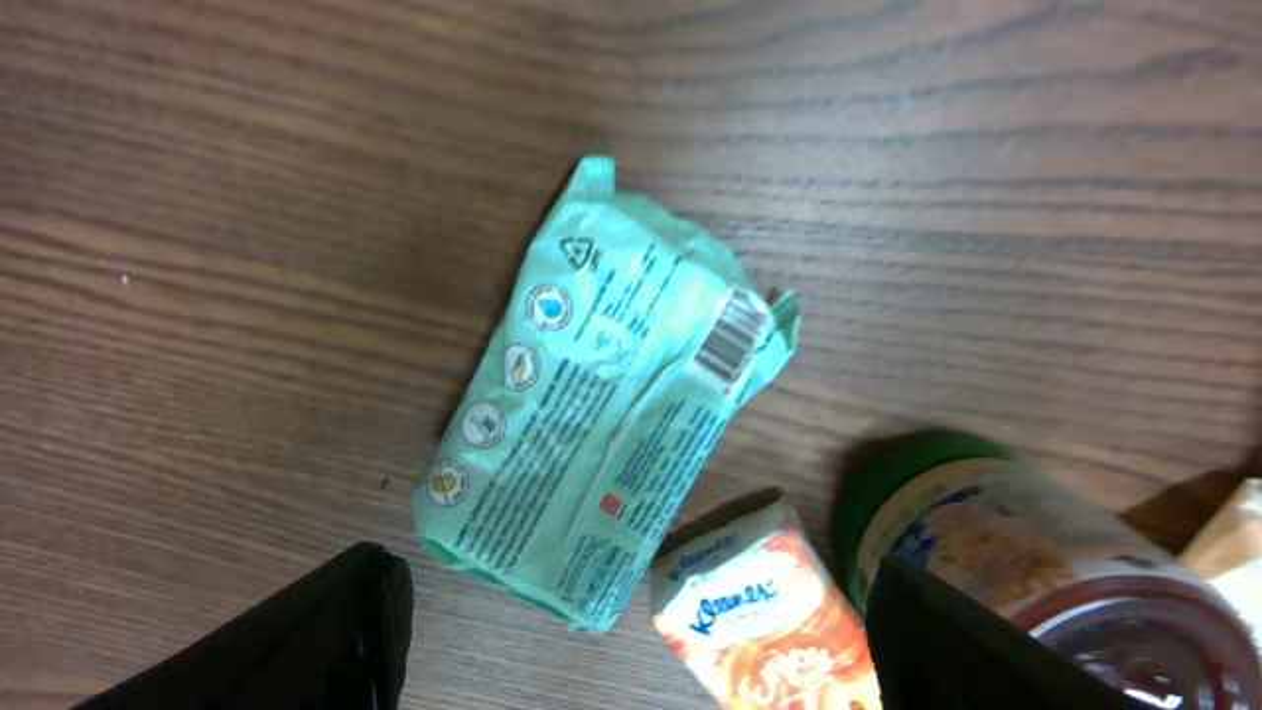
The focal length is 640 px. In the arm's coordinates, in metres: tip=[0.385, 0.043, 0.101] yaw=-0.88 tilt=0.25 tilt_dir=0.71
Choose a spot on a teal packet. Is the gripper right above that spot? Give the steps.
Teal packet: at (641, 342)
Where the gripper would land: (631, 415)
Offset right in the image ≈ 0.003 m
Offset up in the image ≈ 0.021 m
Image right, in the arm's axes = (cos(yaw), sin(yaw)) = (cos(-0.88), sin(-0.88)) = (0.637, -0.771)
Image up, in the arm's axes = (-sin(yaw), cos(yaw)) = (0.771, 0.637)
Move = offset right · image right + offset up · image up = 0.003 · (0.637, -0.771) + 0.021 · (0.771, 0.637) = (0.018, 0.011) m
New position = tip + move = (0.385, 0.043) + (0.018, 0.011) = (0.403, 0.054) m
Distance to move = √(0.018² + 0.011²) = 0.021 m
Lined up (within 0.02 m)? 0.021 ≥ 0.02, so no
